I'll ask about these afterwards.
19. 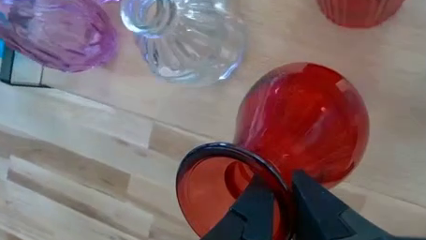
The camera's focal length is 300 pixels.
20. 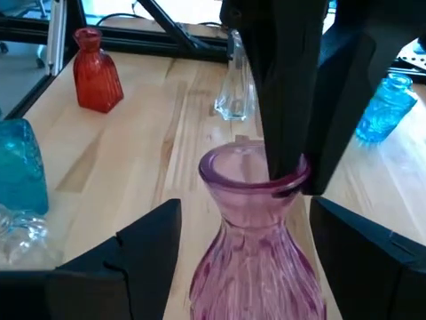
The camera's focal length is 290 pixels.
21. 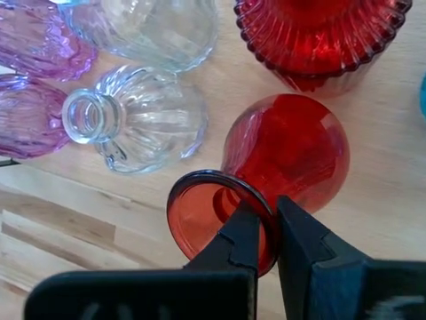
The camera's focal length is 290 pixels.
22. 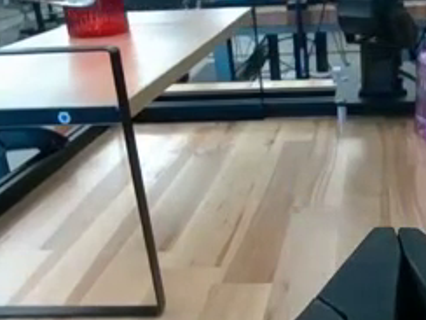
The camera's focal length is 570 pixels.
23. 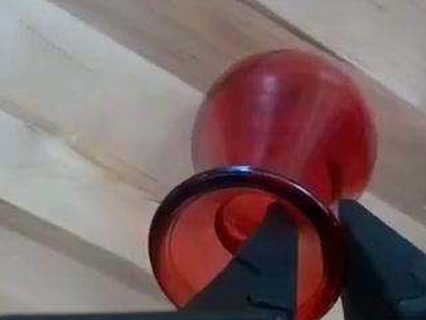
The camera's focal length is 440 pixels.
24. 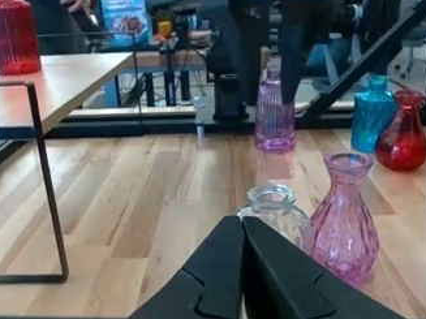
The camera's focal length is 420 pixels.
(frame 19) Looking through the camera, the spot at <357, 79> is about 19.4 cm away.
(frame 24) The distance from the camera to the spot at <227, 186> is 55.2 cm.
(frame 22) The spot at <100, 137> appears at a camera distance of 76.9 cm.
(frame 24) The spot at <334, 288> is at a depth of 6.7 cm.
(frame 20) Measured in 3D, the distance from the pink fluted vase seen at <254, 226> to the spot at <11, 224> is 22.9 cm.
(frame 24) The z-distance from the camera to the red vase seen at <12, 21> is 53.4 cm.
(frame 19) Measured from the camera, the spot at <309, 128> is 11.3 cm away.
